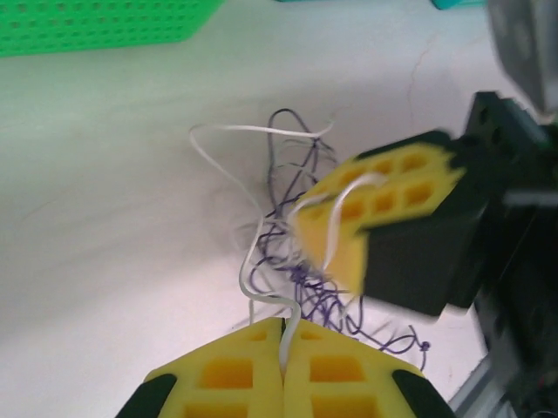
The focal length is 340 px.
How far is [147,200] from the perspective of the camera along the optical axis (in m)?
0.203

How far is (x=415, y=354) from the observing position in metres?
0.278

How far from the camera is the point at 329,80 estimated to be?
0.306m

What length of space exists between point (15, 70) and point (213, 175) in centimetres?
12.1

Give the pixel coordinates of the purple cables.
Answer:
(299, 274)

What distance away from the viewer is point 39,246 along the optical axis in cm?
17.1

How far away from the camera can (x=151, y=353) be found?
0.184m

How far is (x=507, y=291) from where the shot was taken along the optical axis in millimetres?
117

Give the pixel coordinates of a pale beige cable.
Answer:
[242, 274]

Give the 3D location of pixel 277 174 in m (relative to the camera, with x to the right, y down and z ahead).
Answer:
(-0.001, -0.025, 0.254)

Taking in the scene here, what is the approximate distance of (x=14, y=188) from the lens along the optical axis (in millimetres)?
171

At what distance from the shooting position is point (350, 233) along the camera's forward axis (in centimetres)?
11.7

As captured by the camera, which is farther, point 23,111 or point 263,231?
point 263,231

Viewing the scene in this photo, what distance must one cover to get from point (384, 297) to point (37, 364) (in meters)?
0.161

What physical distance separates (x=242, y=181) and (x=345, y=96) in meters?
0.141

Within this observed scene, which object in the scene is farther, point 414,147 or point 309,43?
point 309,43

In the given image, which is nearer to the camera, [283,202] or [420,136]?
[420,136]

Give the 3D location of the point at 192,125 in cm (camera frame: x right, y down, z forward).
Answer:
(-5.8, -5.5, 22.9)

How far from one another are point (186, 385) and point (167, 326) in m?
0.144
